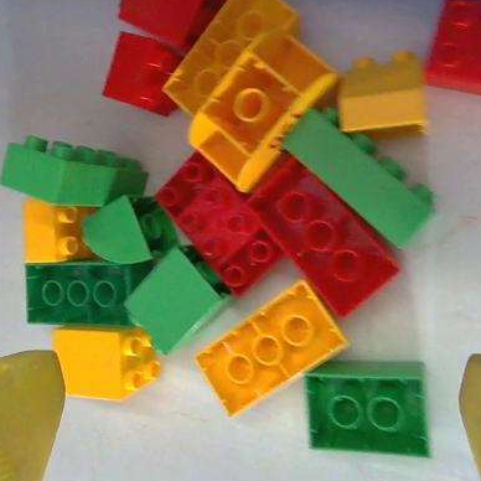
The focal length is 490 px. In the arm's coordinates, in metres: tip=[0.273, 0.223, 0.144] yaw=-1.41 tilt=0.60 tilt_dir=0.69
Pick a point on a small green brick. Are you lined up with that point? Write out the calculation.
Small green brick: pixel (182, 294)
Going straight down, the gripper lands at: (350, 296)
Offset right in the picture ~ -0.071 m
Offset up in the picture ~ -0.002 m
Picture right, in the arm's axes = (cos(yaw), sin(yaw)) = (cos(-1.41), sin(-1.41)) = (0.160, -0.987)
Picture up, in the arm's axes = (-sin(yaw), cos(yaw)) = (0.987, 0.160)
Move = offset right * picture right + offset up * picture up = -0.071 * (0.160, -0.987) + (-0.002) * (0.987, 0.160) = (-0.013, 0.070) m
New position = tip + move = (0.273, 0.223) + (-0.013, 0.070) = (0.260, 0.293) m
Length of the move = sqrt((-0.013)**2 + 0.070**2) = 0.071 m
Lined up (within 0.02 m)? 0.071 >= 0.02, so no
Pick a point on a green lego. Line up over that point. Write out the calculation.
Green lego: pixel (367, 182)
Going straight down, the gripper lands at: (350, 296)
Offset right in the picture ~ 0.008 m
Offset up in the picture ~ 0.044 m
Picture right, in the arm's axes = (cos(yaw), sin(yaw)) = (cos(-1.41), sin(-1.41)) = (0.160, -0.987)
Picture up, in the arm's axes = (-sin(yaw), cos(yaw)) = (0.987, 0.160)
Move = offset right * picture right + offset up * picture up = 0.008 * (0.160, -0.987) + 0.044 * (0.987, 0.160) = (0.045, -0.001) m
New position = tip + move = (0.273, 0.223) + (0.045, -0.001) = (0.318, 0.222) m
Length of the move = sqrt(0.045**2 + (-0.001)**2) = 0.045 m
Lined up before moving (within 0.02 m)? 0.045 >= 0.02, so no
